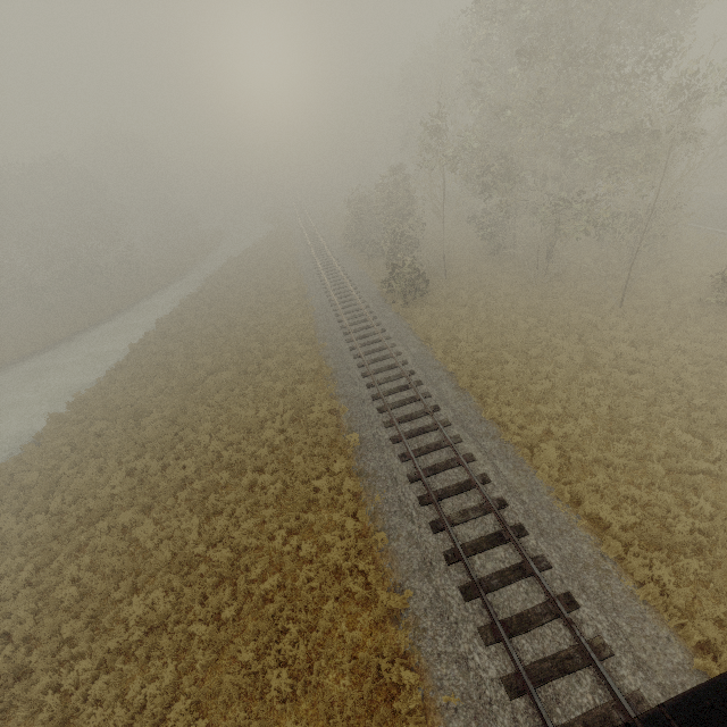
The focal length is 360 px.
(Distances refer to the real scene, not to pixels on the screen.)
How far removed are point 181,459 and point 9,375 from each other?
82.8 feet

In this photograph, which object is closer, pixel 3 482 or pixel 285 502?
pixel 285 502

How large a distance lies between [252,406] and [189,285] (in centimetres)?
2916

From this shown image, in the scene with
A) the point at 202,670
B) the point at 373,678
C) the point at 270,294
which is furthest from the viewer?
the point at 270,294

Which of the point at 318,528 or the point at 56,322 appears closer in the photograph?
the point at 318,528

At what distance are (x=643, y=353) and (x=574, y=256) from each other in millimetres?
12956

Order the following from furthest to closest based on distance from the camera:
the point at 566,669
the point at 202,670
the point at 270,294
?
the point at 270,294
the point at 202,670
the point at 566,669

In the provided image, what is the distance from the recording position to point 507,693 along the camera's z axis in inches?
305

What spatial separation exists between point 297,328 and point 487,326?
12817 millimetres

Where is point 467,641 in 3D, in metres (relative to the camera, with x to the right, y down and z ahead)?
(2.49, 6.64, 8.70)

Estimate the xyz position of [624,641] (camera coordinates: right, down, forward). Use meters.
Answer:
(5.84, 6.23, 8.15)

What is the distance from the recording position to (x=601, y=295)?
21.5 meters

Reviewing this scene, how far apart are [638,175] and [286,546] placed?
896 inches

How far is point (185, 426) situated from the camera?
18.8m

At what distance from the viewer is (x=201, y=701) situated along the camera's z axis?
30.5ft

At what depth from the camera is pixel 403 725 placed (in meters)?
7.95

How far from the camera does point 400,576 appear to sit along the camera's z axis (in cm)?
1037

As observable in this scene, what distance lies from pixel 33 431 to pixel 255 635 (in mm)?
21465

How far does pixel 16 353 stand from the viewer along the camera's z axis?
3244 cm

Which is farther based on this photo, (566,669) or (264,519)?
(264,519)

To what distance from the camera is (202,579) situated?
11.8 m

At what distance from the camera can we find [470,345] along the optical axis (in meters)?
19.8

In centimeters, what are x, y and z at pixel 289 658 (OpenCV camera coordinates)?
(-196, 777, 959)
